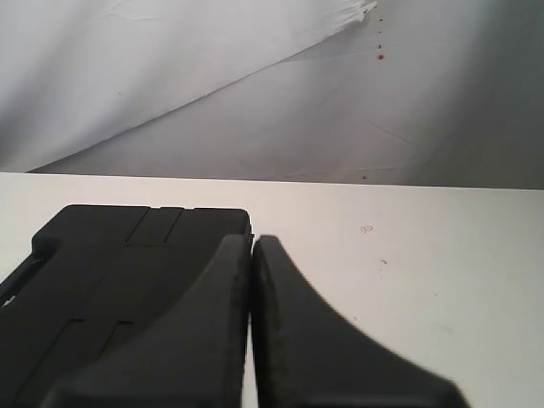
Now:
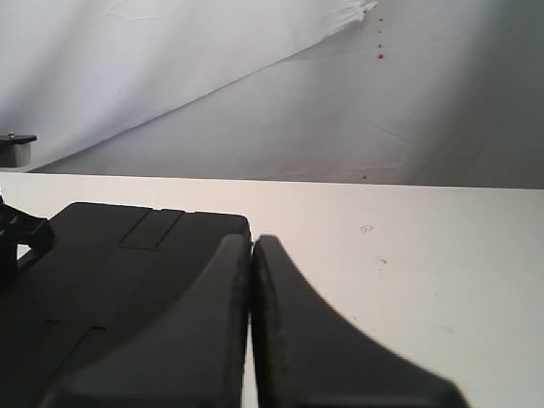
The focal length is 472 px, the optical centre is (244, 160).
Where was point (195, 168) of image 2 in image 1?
[195, 169]
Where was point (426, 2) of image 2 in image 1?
[426, 2]
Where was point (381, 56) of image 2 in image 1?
[381, 56]
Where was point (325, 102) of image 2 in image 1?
[325, 102]
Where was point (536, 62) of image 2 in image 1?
[537, 62]
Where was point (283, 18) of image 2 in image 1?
[283, 18]
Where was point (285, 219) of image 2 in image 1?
[286, 220]
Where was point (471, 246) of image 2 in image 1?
[472, 247]
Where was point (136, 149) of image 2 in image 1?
[136, 150]
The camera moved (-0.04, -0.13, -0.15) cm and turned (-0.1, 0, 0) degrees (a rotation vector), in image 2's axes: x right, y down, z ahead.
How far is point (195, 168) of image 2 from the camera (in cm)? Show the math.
In image 1: (195, 169)
Lens distortion: small
With the camera's turn undone = (195, 169) rotated by (0.1, 0, 0) degrees = (195, 168)
Disparity in x = 195 - 195 = 0 px, too small to triangulate
Depth by eye ≈ 100.5 cm
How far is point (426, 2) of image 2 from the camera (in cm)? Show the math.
In image 1: (426, 2)
Lens distortion: small
With the camera's turn undone = (426, 2) rotated by (0.1, 0, 0) degrees = (426, 1)
Disparity in y = 1 - 2 = -1 px, too small to triangulate
Depth by eye ≈ 82.9 cm
